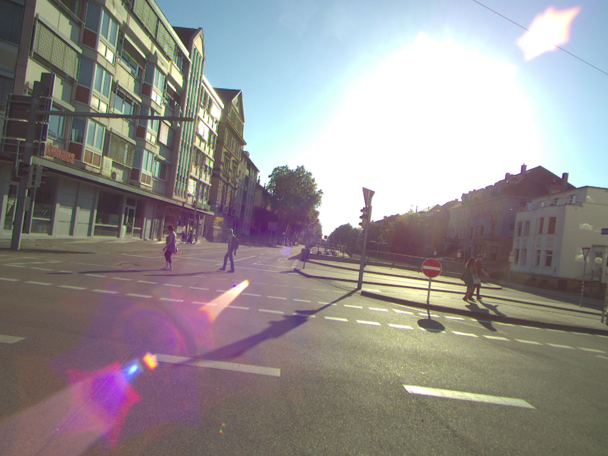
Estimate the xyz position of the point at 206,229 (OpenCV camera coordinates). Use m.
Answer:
(-12.73, 0.23, 48.71)

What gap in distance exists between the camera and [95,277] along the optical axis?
30.7ft

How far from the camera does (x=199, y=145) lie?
131 ft

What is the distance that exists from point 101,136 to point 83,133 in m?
1.66

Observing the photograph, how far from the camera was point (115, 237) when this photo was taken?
84.9ft

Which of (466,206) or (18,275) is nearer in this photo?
(18,275)

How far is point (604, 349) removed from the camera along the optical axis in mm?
8472

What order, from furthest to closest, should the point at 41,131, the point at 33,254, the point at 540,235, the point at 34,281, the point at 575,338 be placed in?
the point at 540,235 > the point at 41,131 > the point at 33,254 > the point at 575,338 > the point at 34,281

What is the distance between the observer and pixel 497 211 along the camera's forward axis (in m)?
62.6

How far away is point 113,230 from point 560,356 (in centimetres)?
2678

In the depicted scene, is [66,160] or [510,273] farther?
[510,273]

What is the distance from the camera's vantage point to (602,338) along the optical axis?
32.3ft

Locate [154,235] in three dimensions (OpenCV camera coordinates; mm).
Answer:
(-12793, 650, 31817)

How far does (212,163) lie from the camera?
1766 inches

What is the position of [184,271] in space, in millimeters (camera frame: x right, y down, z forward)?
(-4363, 1529, 13507)

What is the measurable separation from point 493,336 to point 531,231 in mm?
46990

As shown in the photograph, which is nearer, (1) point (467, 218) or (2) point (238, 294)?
(2) point (238, 294)

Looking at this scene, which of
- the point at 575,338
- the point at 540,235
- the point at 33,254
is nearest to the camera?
the point at 575,338

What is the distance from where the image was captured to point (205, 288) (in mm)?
9862

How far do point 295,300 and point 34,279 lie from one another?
236 inches

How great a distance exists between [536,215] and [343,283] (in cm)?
4137

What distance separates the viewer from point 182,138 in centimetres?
3398

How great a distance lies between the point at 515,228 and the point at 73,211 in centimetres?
5222
